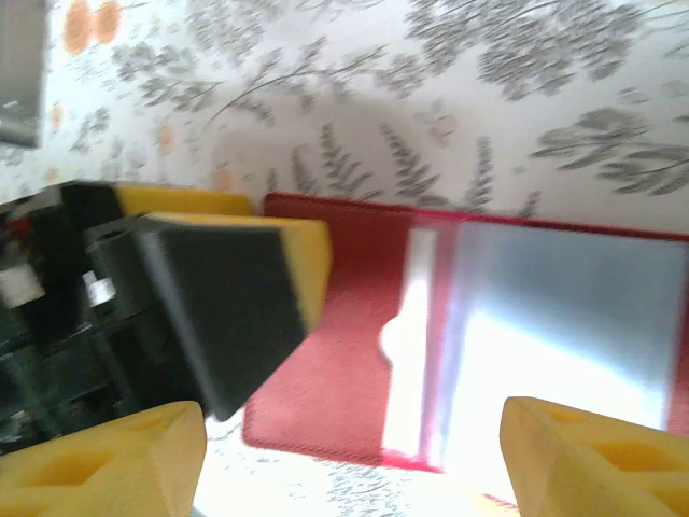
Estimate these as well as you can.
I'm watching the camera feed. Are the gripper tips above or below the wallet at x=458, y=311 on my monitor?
Below.
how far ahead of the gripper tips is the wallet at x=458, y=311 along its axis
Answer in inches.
2.7 inches.
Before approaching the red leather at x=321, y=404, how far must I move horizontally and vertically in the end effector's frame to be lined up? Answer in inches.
0.5 inches to the left / 2.6 inches down.
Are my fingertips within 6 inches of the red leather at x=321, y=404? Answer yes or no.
Yes.
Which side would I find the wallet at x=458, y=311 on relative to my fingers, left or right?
Right.
